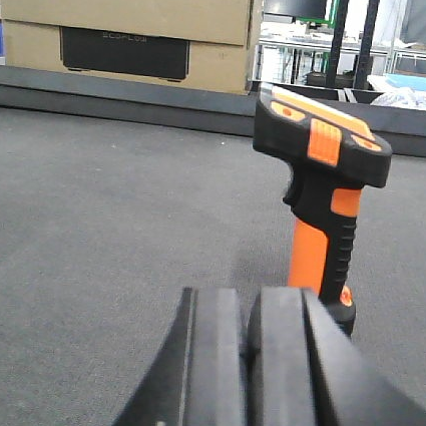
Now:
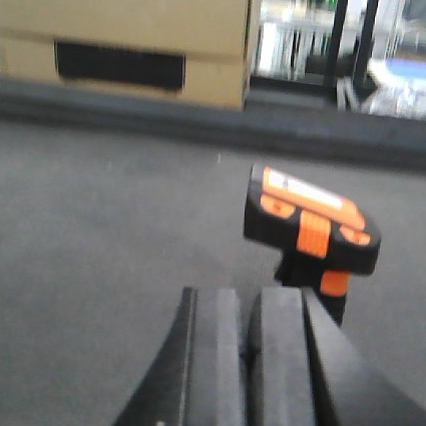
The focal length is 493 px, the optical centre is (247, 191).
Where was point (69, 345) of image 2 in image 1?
[73, 286]
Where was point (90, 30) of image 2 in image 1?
[96, 18]
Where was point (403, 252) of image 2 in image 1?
[410, 219]
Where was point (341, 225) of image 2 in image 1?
[351, 133]
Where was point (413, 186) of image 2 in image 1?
[418, 168]
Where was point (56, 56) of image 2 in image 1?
[61, 45]
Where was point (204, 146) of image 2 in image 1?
[208, 133]
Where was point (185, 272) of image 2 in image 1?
[191, 230]
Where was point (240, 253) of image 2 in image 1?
[245, 217]
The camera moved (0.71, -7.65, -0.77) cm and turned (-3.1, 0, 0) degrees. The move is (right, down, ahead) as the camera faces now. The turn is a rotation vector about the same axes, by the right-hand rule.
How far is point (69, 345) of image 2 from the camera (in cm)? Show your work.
Same point in image 1: (73, 286)
Lens distortion: small
Without the rotation = (73, 286) rotated by (3.1, 0, 0) degrees = (75, 259)
Shift in y = 259 - 345 = -86 px
Pixels from centre = 259 - 191 = 68 px
Depth = (focal length * move down - pixels from centre * move ahead) / shift = (493 * (-7.65) - 68 * (-0.77)) / (-86) = (-3771.45 - (-52.36)) / (-86) = -3719.09 / (-86) = 43.2 cm
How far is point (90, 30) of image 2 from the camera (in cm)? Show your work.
Same point in image 1: (96, 18)
Lens distortion: small
Without the rotation = (96, 18) rotated by (3.1, 0, 0) degrees = (93, -13)
Shift in y = -13 - 30 = -43 px
Pixels from centre = -13 - 191 = -204 px
Depth = (focal length * move down - pixels from centre * move ahead) / shift = (493 * (-7.65) - (-204) * (-0.77)) / (-43) = (-3771.45 - 157.08) / (-43) = -3928.53 / (-43) = 91.4 cm
